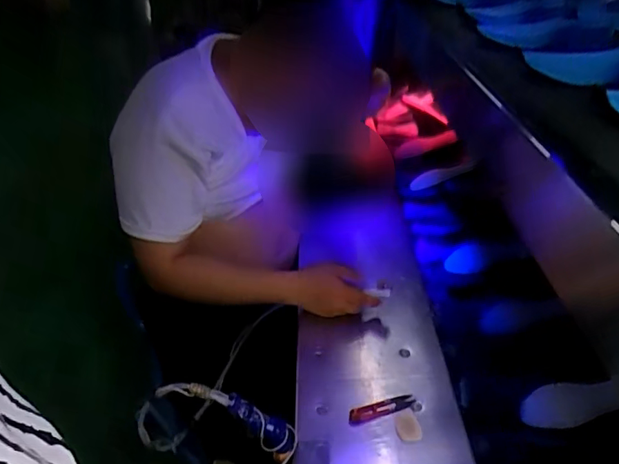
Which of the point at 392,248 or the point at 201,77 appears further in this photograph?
the point at 392,248

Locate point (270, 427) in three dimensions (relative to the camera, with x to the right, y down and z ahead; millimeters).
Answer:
(-48, 242, 637)

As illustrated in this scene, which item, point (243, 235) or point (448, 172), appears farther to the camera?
point (448, 172)

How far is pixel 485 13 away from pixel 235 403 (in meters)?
0.984

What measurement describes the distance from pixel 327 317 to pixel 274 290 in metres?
0.108

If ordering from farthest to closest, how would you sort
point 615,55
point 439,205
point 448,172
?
point 448,172
point 439,205
point 615,55

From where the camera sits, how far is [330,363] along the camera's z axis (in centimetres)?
82.9

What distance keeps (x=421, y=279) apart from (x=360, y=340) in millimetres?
350

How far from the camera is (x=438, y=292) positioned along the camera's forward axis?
3.685ft

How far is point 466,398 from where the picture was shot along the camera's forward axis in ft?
2.709

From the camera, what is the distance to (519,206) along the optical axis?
1115mm

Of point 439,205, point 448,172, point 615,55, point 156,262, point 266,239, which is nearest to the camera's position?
point 615,55

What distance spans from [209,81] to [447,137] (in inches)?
35.49

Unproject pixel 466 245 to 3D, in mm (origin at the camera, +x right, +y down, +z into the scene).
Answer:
(349, 30, 1131)

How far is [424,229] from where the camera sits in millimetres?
1276

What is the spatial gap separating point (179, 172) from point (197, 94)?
0.493 ft

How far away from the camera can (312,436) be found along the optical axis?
72.0 cm

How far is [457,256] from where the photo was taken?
1.135m

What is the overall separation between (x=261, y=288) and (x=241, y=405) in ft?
1.012

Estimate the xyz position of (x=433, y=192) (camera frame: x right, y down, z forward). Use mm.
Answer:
(344, -110, 1429)

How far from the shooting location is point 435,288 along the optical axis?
1.129 meters

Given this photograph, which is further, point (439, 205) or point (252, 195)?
point (439, 205)

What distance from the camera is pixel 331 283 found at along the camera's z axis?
90.2 cm
